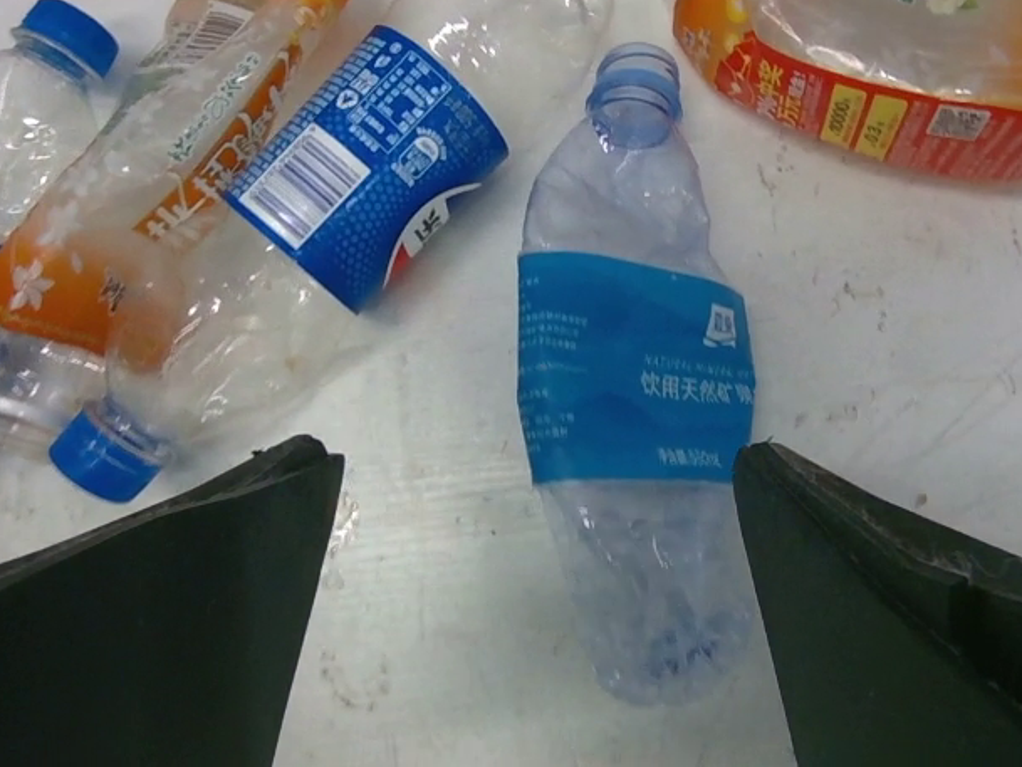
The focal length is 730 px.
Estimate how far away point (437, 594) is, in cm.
24.3
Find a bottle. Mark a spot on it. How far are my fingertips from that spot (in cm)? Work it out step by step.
Where the fingertips would meet: pixel (533, 453), depth ≈ 14.9 cm
Bottle: pixel (635, 343), depth ≈ 20.4 cm
Forward = object depth - fingertip depth = 20.4 - 14.9 = 5.5 cm
Right of the fingertips ≈ 2.7 cm
Down from the fingertips ≈ -2.4 cm
Distance = √(forward² + right² + down²) = √(5.5² + 2.7² + (-2.4)²) = 6.6 cm
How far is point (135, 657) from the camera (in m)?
0.08
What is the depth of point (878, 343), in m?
0.25
